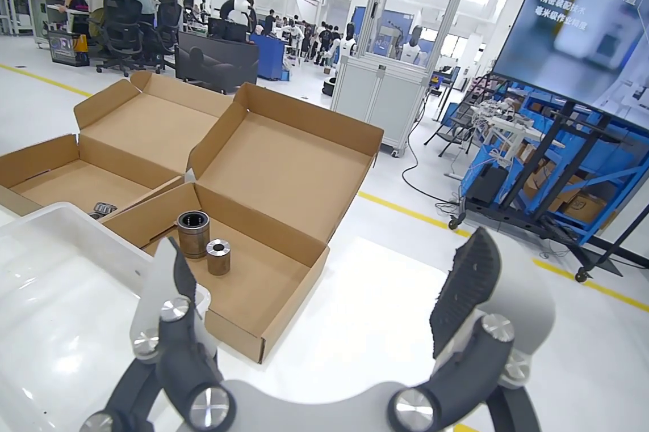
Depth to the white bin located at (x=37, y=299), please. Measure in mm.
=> ~362mm.
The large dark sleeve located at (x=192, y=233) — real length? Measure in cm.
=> ~8.4cm.
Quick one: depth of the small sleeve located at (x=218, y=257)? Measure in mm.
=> ~438mm.
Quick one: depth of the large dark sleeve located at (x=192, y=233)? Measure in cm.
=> ~44.5cm.
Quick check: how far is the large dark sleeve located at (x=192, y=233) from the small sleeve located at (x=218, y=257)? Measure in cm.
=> ~6.1cm.
